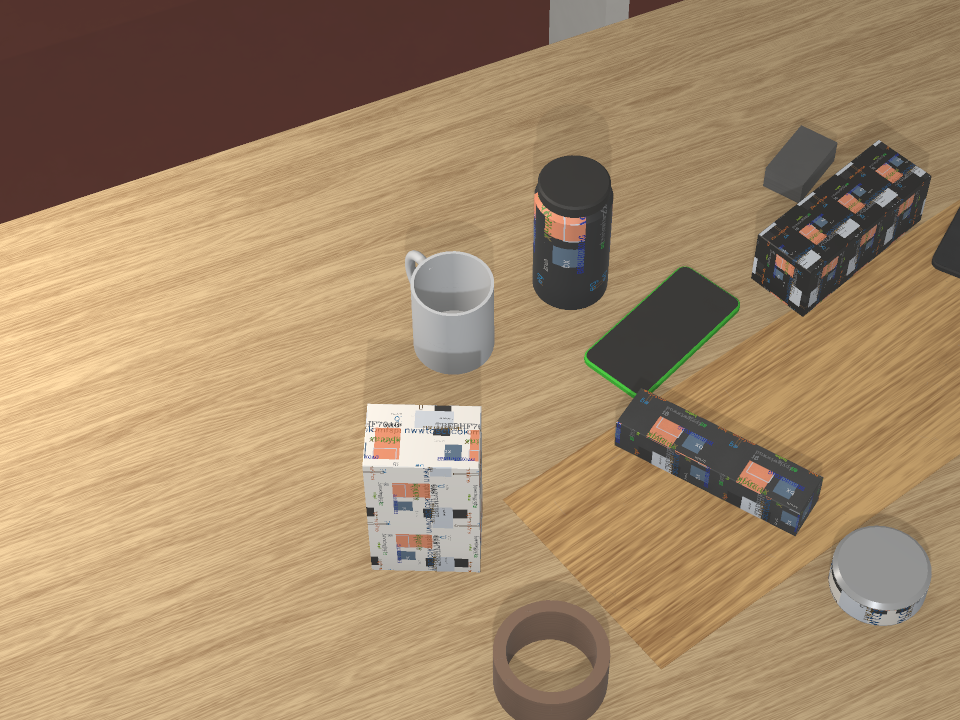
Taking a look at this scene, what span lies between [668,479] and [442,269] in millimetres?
290

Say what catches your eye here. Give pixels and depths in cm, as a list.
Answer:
- mug (451, 293): 195.7 cm
- box (840, 227): 195.4 cm

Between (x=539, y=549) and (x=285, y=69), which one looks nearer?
(x=539, y=549)

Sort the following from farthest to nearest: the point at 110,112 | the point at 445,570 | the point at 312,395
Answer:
1. the point at 110,112
2. the point at 312,395
3. the point at 445,570

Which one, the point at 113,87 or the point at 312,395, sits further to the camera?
the point at 113,87

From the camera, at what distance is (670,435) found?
72.65 inches

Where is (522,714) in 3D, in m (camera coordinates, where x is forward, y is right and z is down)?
(1.702, 0.035, 0.294)

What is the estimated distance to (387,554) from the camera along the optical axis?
178.5cm

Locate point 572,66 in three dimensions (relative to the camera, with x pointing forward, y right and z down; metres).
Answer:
(2.181, 0.098, -0.312)

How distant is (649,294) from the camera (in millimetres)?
1984

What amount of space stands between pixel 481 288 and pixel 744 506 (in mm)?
322

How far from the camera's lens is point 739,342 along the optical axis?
1.957 meters

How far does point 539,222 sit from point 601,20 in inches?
51.00

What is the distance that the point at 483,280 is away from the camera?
1.918 meters

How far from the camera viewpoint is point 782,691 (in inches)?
68.22

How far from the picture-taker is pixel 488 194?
6.800 feet

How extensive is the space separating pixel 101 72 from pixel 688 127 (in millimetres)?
1529

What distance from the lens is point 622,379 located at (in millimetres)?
1921
